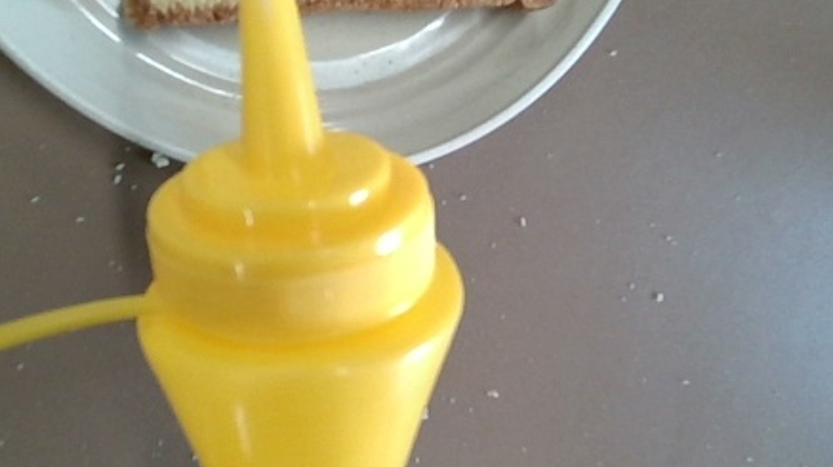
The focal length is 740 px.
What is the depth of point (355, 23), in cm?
21.3
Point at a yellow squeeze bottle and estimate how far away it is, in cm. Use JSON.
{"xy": [305, 292], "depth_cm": 8.9}
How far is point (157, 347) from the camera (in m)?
0.093
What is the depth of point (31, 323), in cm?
22.0
